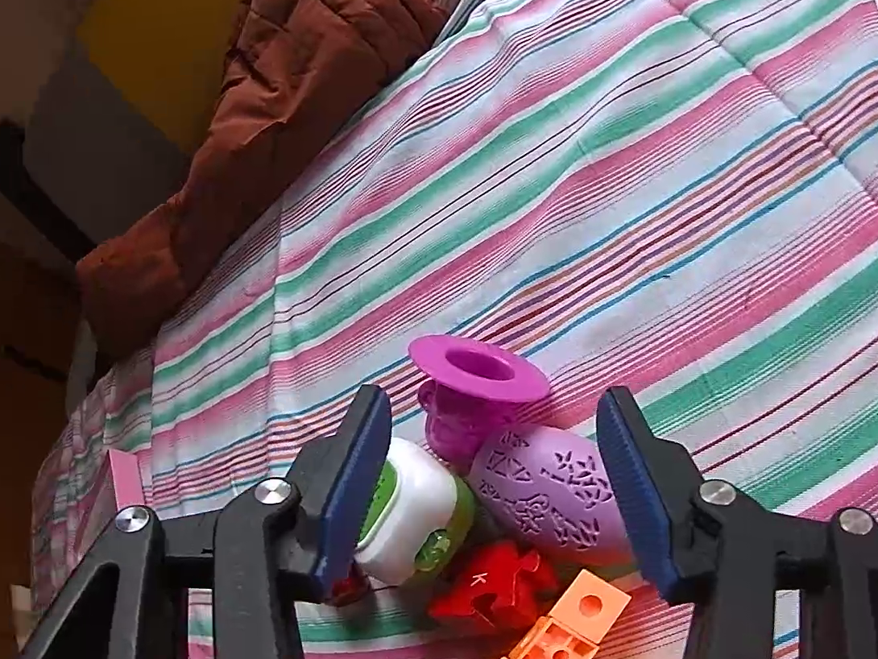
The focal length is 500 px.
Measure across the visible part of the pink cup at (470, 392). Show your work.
Real size ≈ 4.7 cm
Endpoints: (421, 337), (500, 426)
Apparent size = sqrt((500 - 421)^2 + (426 - 337)^2) = 119 px
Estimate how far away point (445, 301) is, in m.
0.252
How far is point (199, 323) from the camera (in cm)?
38.7
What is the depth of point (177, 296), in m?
0.405
